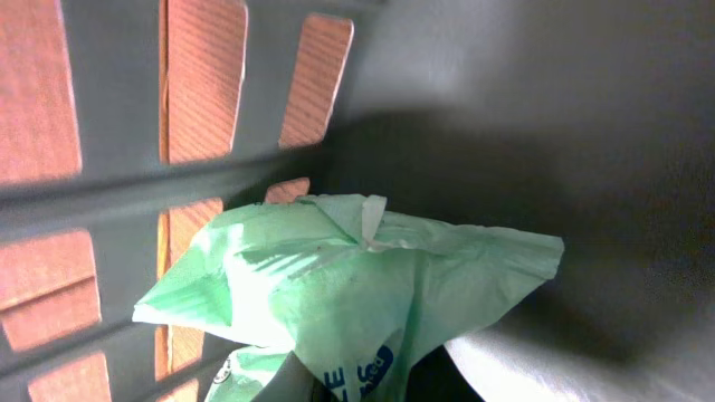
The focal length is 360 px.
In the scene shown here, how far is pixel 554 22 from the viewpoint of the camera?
0.090m

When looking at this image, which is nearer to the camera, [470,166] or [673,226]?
[673,226]

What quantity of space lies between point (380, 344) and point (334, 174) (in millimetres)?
83

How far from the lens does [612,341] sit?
101mm

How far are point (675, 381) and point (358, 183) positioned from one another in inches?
4.31

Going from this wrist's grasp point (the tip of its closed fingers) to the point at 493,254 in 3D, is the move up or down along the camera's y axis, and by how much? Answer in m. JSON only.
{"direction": "up", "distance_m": 0.021}

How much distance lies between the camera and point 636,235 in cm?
9.1

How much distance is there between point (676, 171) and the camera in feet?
0.273

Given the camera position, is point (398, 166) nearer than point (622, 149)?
No

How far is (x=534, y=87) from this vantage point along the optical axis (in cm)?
9.6

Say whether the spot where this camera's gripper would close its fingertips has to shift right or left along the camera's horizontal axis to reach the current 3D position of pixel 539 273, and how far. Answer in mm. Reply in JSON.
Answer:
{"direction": "right", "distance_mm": 43}

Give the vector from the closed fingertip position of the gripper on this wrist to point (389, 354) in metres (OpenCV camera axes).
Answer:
(0.007, -0.002, -0.020)

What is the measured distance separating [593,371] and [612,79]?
0.082 meters

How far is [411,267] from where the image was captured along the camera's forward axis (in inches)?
3.35

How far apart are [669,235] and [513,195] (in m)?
0.037

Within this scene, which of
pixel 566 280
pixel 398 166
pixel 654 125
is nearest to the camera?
pixel 654 125

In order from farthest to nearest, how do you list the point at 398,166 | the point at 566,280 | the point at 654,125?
the point at 398,166
the point at 566,280
the point at 654,125

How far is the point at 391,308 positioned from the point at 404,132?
0.065m

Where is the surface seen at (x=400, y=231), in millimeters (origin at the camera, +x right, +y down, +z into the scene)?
(10, 7, 90)

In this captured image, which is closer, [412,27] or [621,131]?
[621,131]

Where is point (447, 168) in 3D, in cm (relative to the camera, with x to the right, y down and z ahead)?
(2.8, -1.1, 11.7)

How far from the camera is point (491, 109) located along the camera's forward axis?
0.342 feet

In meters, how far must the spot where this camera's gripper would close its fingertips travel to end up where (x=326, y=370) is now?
0.032

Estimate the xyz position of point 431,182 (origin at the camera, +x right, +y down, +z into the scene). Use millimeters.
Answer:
(24, -6, 122)

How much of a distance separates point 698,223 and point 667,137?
2.1cm

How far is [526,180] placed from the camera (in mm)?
103

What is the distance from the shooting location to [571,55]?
0.089 m
